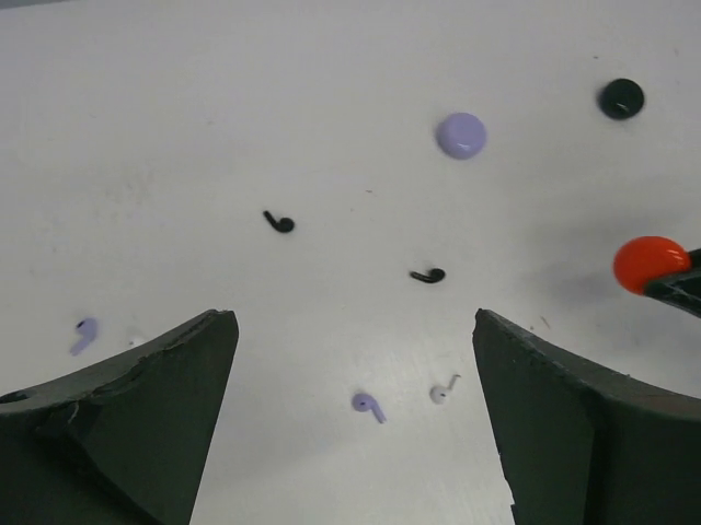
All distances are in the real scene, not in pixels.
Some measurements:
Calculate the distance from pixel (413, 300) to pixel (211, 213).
Roughly 208 millimeters.
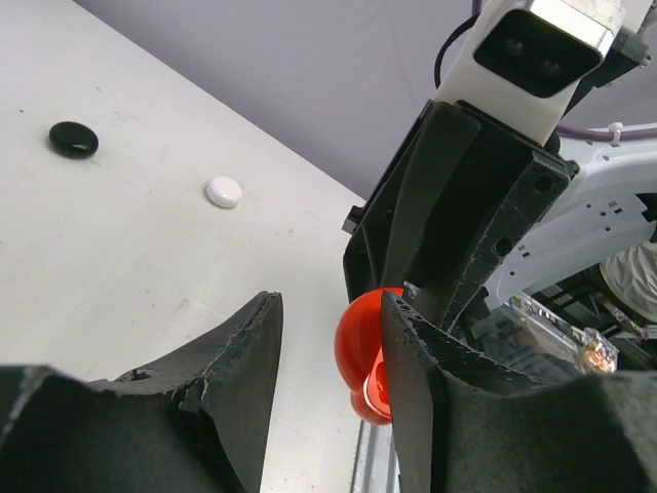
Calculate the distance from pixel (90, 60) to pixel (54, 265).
Roughly 371 millimeters.
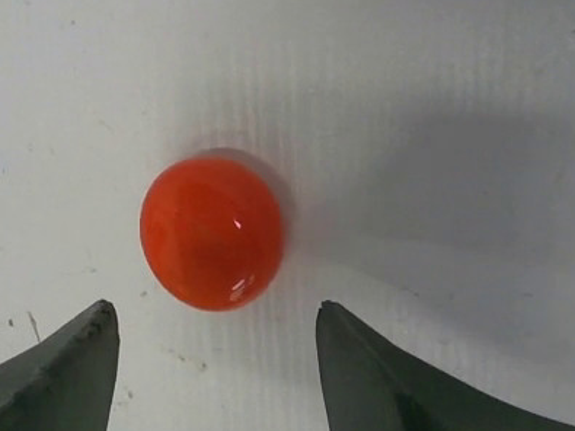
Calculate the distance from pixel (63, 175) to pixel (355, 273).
Roughly 121 millimeters.
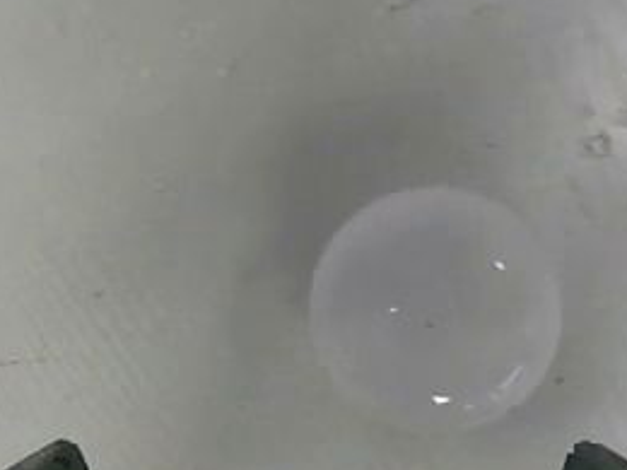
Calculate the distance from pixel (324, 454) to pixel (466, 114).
Roughly 79 millimeters.
